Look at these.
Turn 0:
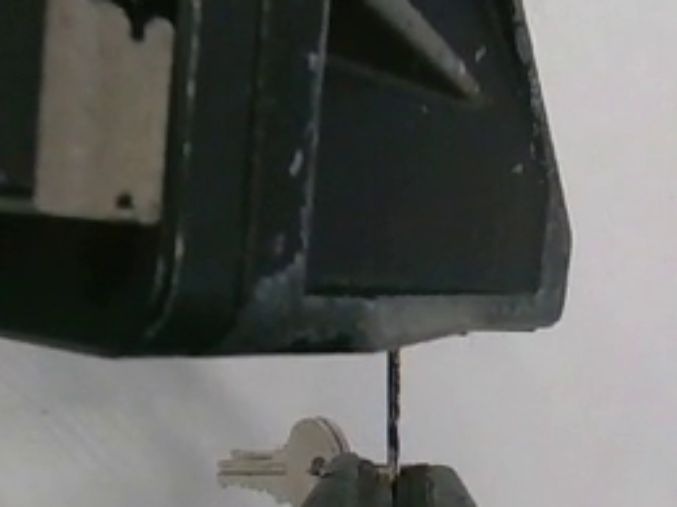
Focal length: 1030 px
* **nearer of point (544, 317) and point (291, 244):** point (291, 244)
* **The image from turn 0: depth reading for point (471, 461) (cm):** 26.5
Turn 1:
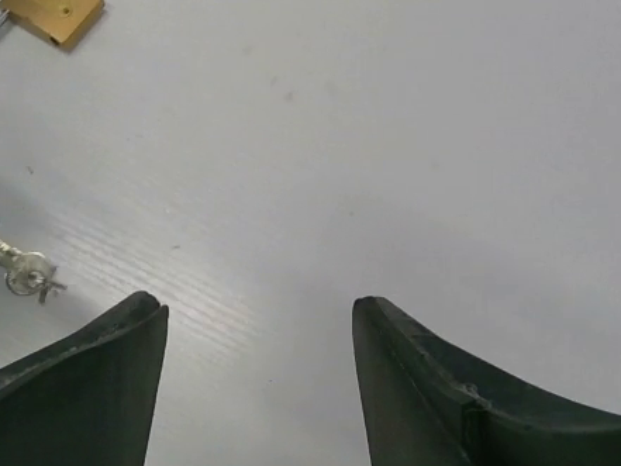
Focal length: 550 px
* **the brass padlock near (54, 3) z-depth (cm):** 36.0
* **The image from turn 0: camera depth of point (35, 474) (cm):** 22.7
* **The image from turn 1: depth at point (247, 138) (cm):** 37.3
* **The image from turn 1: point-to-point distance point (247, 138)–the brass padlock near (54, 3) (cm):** 16.0
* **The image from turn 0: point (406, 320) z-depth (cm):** 8.9
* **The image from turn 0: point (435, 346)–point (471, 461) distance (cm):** 3.2
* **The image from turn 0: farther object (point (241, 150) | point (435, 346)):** point (435, 346)
